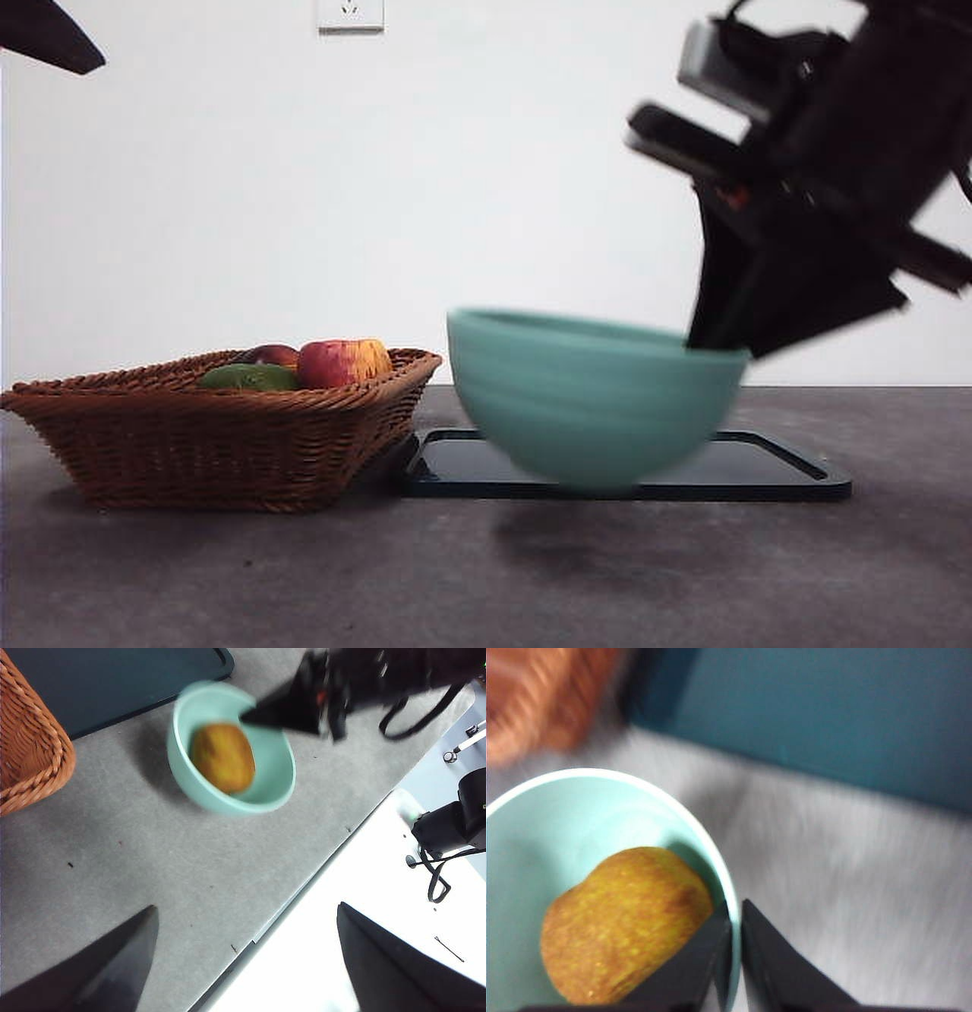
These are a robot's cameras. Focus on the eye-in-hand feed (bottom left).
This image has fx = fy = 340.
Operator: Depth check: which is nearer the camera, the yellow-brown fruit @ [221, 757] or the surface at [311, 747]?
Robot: The yellow-brown fruit @ [221, 757].
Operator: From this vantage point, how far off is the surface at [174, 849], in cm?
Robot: Approx. 32.8 cm.
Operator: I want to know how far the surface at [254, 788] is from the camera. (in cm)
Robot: Approx. 36.4 cm.
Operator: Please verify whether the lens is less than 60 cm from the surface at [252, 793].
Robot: Yep.
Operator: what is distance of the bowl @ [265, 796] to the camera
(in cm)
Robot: Approx. 35.0 cm.
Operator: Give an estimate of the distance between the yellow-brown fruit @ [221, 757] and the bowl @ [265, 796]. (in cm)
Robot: Approx. 6.0 cm.
